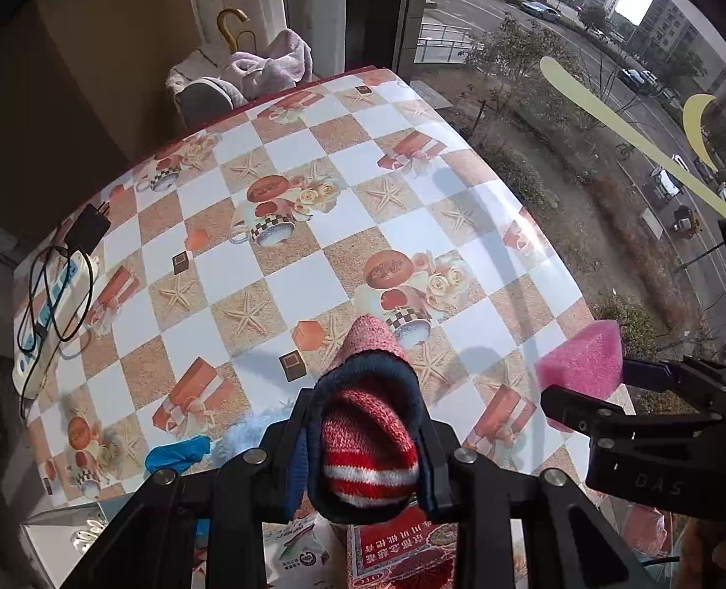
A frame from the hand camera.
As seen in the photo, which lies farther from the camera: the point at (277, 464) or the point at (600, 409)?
the point at (600, 409)

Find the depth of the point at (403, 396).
9.1 cm

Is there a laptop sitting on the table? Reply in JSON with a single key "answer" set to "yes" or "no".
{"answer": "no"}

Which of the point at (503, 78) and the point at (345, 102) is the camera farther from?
the point at (503, 78)

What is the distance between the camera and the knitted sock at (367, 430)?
8.6 cm

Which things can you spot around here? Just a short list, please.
checkered tablecloth, striped knitted item, pink sponge, power strip, black cable, black grippers, red box

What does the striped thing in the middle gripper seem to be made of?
knitted yarn

